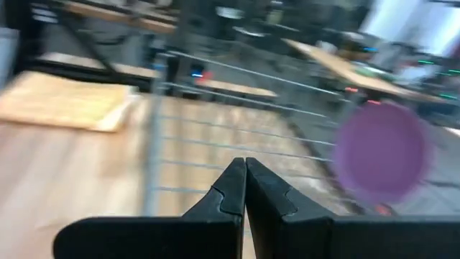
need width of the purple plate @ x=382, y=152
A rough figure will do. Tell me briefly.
Best guess: 184 millimetres.
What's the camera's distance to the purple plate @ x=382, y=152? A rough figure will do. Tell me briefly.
It's 437 millimetres away.
